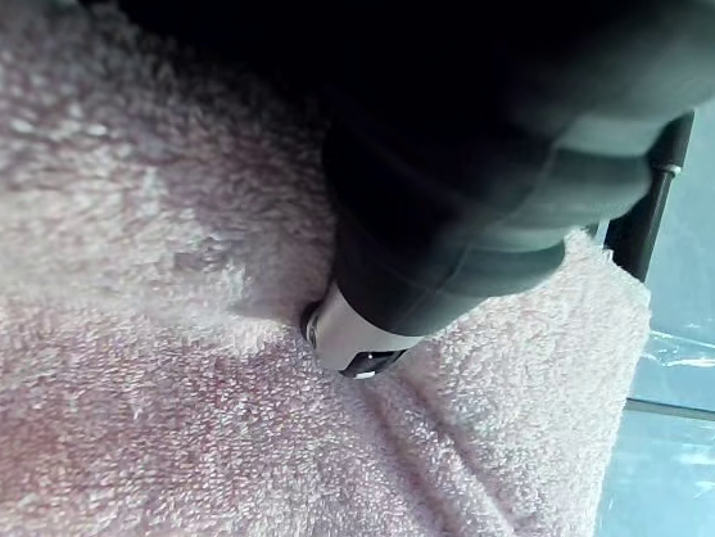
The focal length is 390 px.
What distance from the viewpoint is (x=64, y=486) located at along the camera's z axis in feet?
0.31

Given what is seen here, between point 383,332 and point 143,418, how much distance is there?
6.9 centimetres

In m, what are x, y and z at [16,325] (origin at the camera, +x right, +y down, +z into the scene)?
(-0.085, 0.014, 0.097)

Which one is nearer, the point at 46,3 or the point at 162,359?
the point at 46,3

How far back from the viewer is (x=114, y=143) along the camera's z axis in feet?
0.29

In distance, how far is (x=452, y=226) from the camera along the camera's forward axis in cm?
6.6

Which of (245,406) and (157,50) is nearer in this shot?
(157,50)

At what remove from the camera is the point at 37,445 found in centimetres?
9.6

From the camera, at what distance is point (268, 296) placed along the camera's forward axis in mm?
102

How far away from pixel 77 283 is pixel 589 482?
0.474 feet

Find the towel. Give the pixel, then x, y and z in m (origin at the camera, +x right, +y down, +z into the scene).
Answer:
(126,380), at (-0.060, 0.029, 0.100)

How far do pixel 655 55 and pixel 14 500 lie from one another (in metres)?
0.15

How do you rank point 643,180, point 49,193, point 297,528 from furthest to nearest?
point 297,528, point 49,193, point 643,180

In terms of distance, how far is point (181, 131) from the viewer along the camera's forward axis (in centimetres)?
9.2

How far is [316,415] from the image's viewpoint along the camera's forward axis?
0.365ft

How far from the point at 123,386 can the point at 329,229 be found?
0.220 feet

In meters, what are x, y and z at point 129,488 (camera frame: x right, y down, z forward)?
(-0.059, 0.057, 0.099)

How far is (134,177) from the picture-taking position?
91mm
